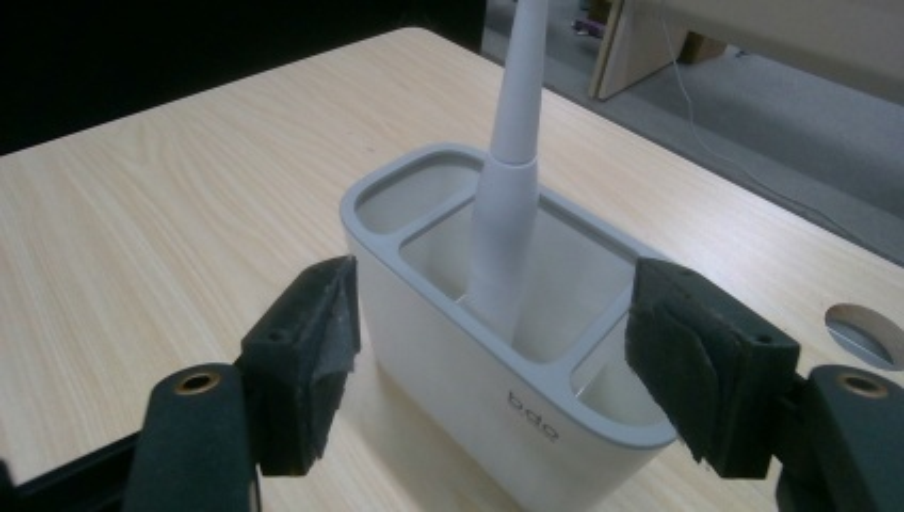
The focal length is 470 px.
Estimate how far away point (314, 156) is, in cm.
38.6
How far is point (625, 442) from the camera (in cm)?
12.7
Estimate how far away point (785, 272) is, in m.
0.322
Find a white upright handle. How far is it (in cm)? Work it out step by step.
Pixel: (510, 201)
Endpoints: (485, 164), (536, 173)
Size in pixels = sqrt((536 - 485)**2 + (173 - 164)**2) = 52 px
True size ~ 1.7 cm
Distance from the camera = focal length * true size / size in pixels = 470 * 1.7 / 52 = 15.4 cm
